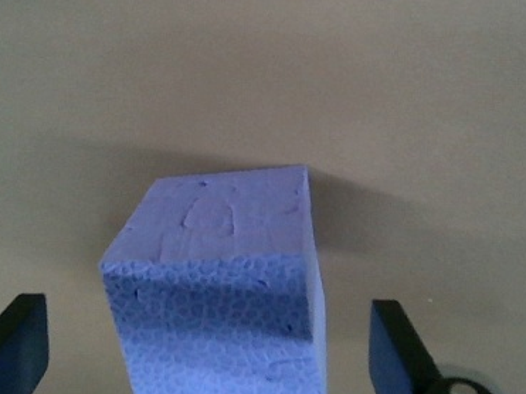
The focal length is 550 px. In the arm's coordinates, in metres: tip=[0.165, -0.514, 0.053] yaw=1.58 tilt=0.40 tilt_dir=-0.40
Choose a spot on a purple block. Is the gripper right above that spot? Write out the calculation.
Purple block: at (219, 316)
Where the gripper would land: (209, 325)
Offset right in the picture ~ 0.006 m
Offset up in the picture ~ 0.014 m
Picture right, in the arm's axes = (cos(yaw), sin(yaw)) = (cos(1.58), sin(1.58)) = (-0.009, 1.000)
Picture up, in the arm's axes = (-sin(yaw), cos(yaw)) = (-1.000, -0.009)
Move = offset right * picture right + offset up * picture up = 0.006 * (-0.009, 1.000) + 0.014 * (-1.000, -0.009) = (-0.014, 0.006) m
New position = tip + move = (0.165, -0.514) + (-0.014, 0.006) = (0.151, -0.508) m
Distance to move = sqrt((-0.014)**2 + 0.006**2) = 0.015 m
Lined up (within 0.02 m)? 0.015 < 0.02, so yes
